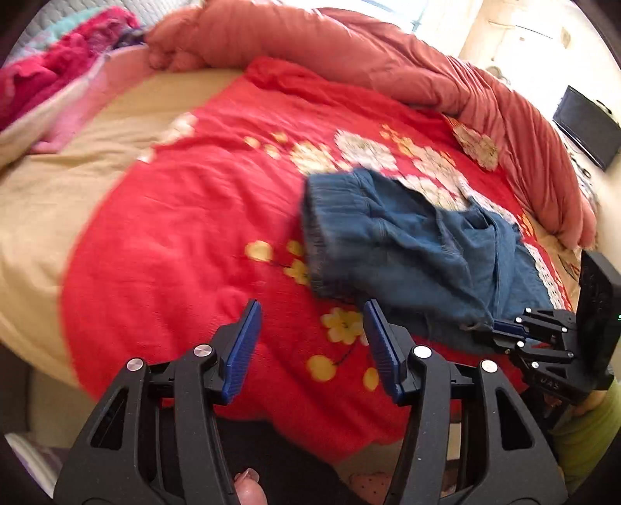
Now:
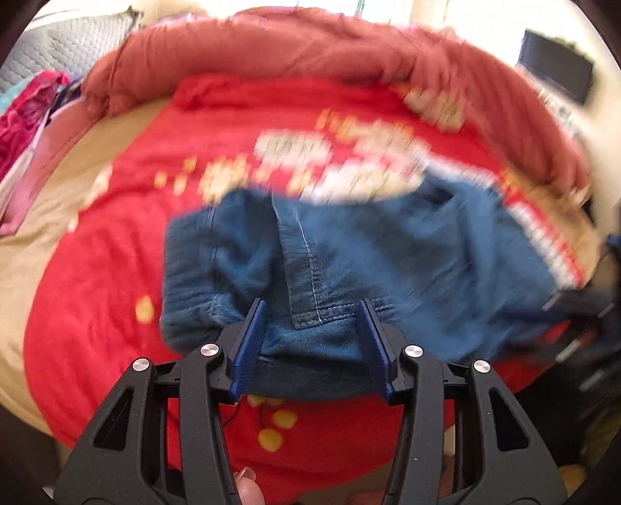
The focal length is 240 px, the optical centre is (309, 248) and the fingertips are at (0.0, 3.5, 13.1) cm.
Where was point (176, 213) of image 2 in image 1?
[278, 175]
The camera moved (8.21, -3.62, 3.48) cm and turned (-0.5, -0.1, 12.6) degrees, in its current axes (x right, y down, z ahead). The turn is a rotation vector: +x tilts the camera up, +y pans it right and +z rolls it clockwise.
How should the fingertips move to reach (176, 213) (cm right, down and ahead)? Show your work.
Same point in image 1: (278, 175)
Lens distortion: too large to triangulate
Depth by eye ≈ 21.4 cm
Right of the camera ≈ -13.5 cm
Down from the camera ≈ -3.6 cm
From the fingertips = (right, down, depth) - fingertips = (-13.5, -3.6, 21.4) - (0.0, 3.5, 13.1) = (-13.5, -7.1, 8.3) cm
Between the fingers? no
